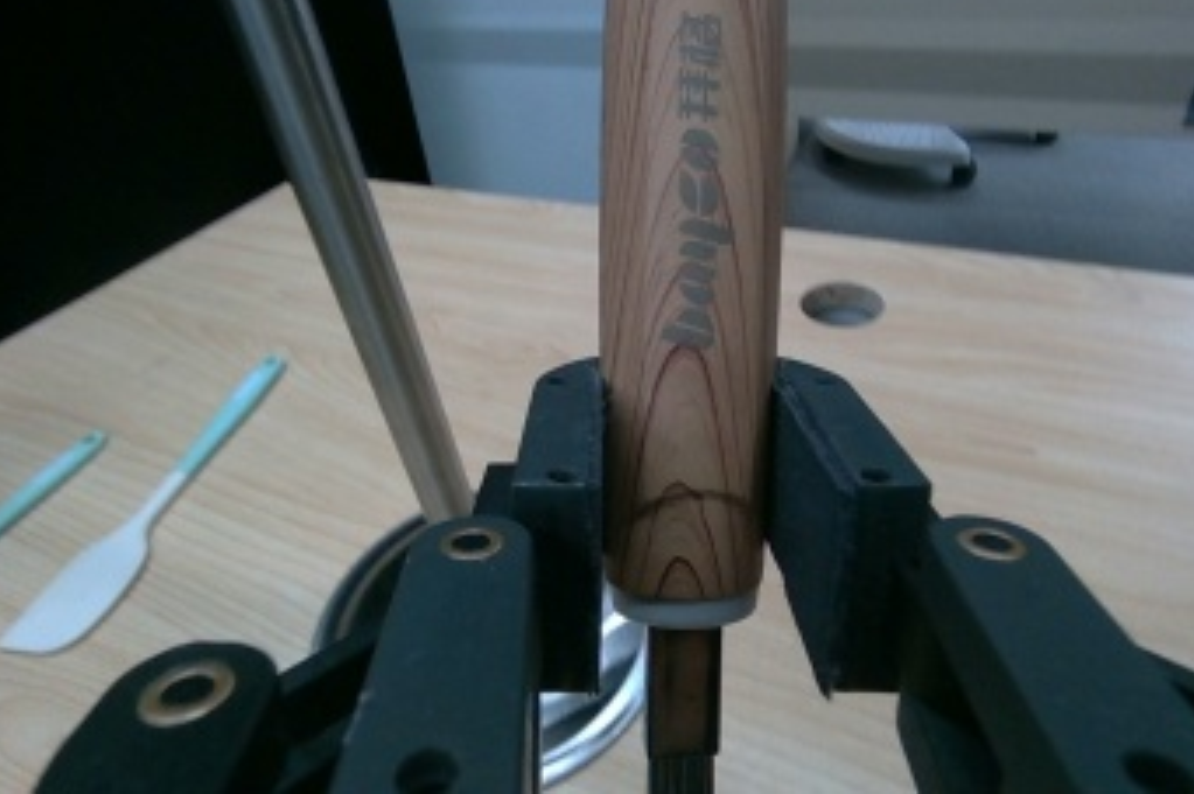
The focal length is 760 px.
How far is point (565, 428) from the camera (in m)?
0.087
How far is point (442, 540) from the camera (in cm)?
7.1
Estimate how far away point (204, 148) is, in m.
1.578
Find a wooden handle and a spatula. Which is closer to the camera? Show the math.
Wooden handle: pixel (695, 5), depth ≈ 9.0 cm
Spatula: pixel (71, 606), depth ≈ 33.8 cm
Comparison: 9.0 < 33.8
Closer: wooden handle
